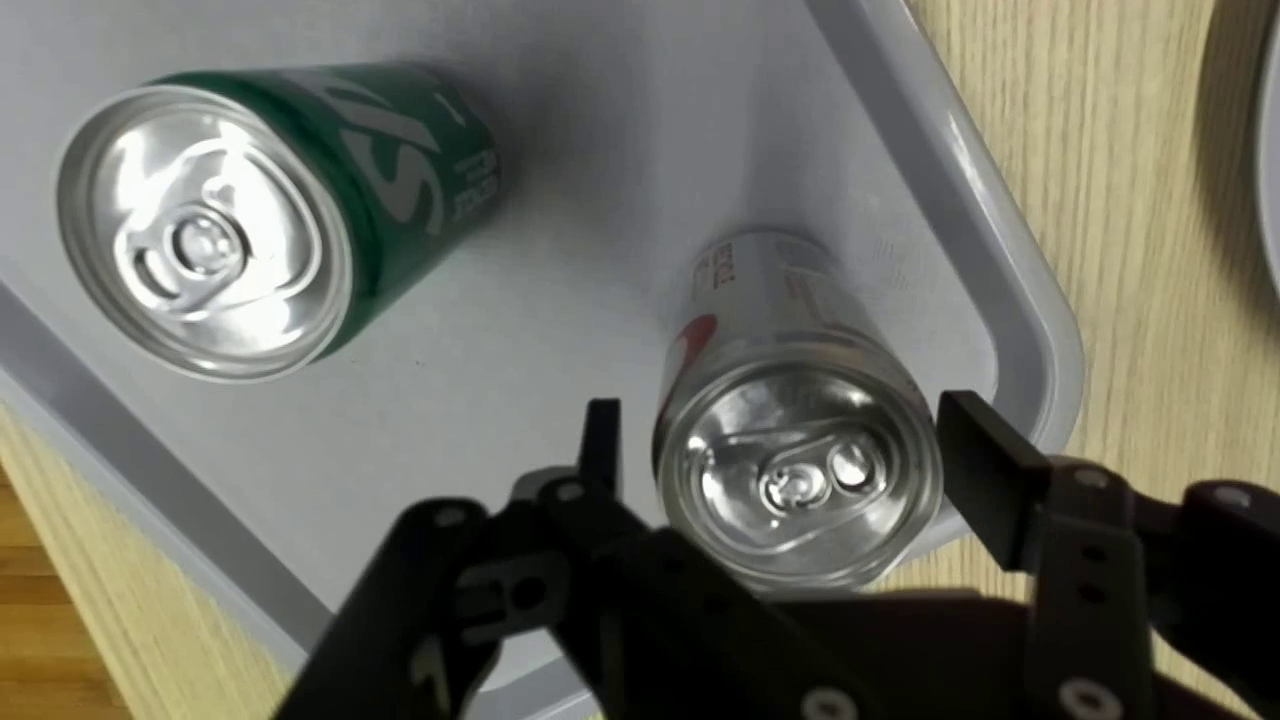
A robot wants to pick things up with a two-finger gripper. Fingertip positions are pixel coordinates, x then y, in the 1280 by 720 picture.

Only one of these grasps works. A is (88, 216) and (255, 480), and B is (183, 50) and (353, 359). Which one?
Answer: B

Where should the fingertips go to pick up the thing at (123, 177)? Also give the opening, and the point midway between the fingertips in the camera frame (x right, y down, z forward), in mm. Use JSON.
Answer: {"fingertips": [[196, 25], [376, 365]], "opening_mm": 77, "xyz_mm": [-76, -31, 157]}

